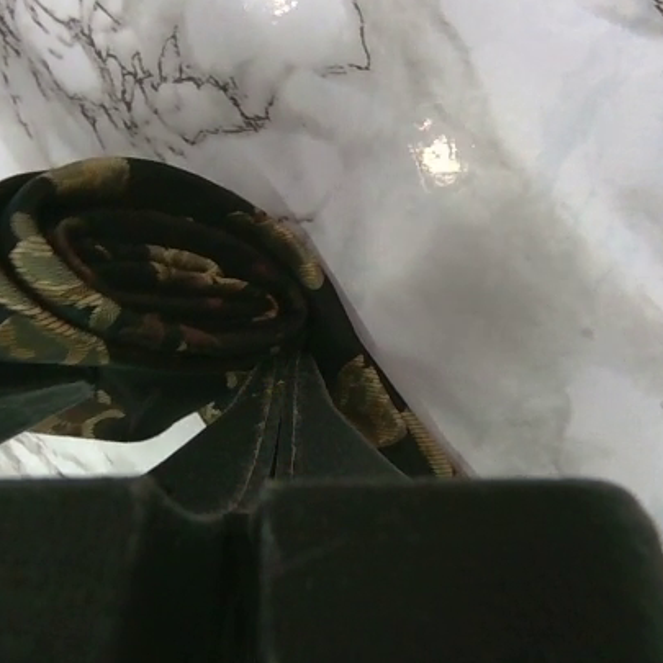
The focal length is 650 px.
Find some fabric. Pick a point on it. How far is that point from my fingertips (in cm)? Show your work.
Where the fingertips would meet: pixel (289, 366), depth ~ 14.9 cm
Fabric: pixel (123, 270), depth ~ 10.9 cm
Forward = object depth - fingertip depth = 10.9 - 14.9 = -4.0 cm
Right of the fingertips ~ -2.6 cm
Down from the fingertips ~ -2.1 cm
Straight-line distance = sqrt(forward**2 + right**2 + down**2) = sqrt((-4.0)**2 + (-2.6)**2 + (-2.1)**2) = 5.2 cm
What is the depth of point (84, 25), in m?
0.155
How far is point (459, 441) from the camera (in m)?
0.148
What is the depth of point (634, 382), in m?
0.125
